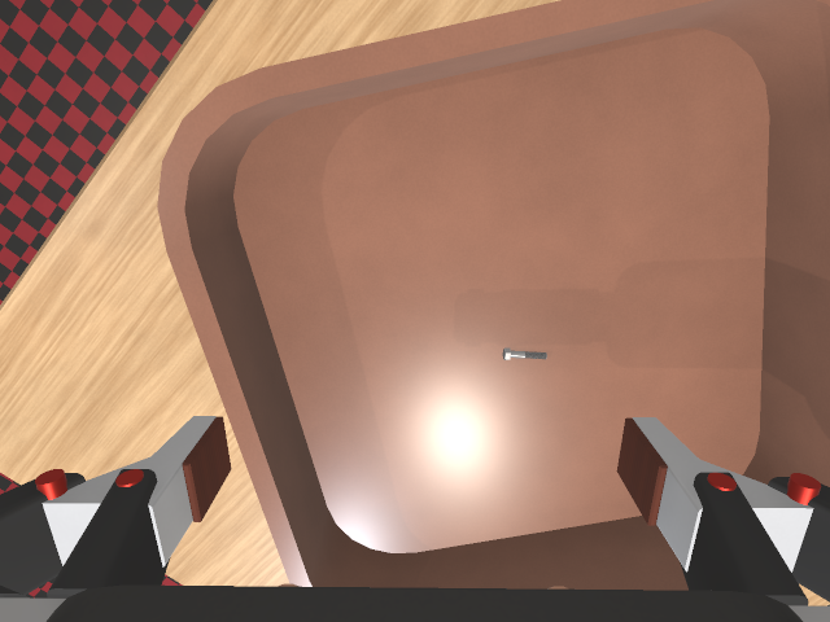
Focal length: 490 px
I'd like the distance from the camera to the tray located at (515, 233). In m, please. ~0.19 m
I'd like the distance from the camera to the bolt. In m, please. ~0.20 m
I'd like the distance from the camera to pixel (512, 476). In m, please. ~0.22 m
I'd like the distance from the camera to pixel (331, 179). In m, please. ~0.18 m
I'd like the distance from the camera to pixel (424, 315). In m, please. ~0.20 m
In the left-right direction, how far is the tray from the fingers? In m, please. Right by 0.04 m
